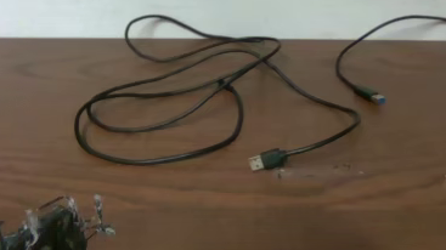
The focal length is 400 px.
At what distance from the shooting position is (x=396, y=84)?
1.562 feet

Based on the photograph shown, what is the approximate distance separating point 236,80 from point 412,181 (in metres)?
0.249

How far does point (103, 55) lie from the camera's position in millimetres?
578

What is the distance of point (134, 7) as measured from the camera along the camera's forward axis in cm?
59.6

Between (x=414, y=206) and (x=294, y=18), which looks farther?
(x=294, y=18)

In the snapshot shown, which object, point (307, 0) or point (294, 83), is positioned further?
point (307, 0)

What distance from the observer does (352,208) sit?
0.318 metres

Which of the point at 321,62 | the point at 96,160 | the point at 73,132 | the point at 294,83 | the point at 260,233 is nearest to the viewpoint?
the point at 260,233

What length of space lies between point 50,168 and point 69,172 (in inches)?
0.83

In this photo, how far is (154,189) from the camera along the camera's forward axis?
1.154ft

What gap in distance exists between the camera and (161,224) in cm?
32.0

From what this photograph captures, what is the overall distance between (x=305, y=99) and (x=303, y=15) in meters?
0.181

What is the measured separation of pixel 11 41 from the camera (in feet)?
2.053

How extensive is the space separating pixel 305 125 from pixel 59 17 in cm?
42.4

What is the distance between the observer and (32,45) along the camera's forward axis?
615 mm

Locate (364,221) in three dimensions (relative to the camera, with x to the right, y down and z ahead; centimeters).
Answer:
(11.2, 7.6, 30.6)

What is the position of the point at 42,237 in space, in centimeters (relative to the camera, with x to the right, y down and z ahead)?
(-3.7, 2.3, 8.9)

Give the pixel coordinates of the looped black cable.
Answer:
(156,161)
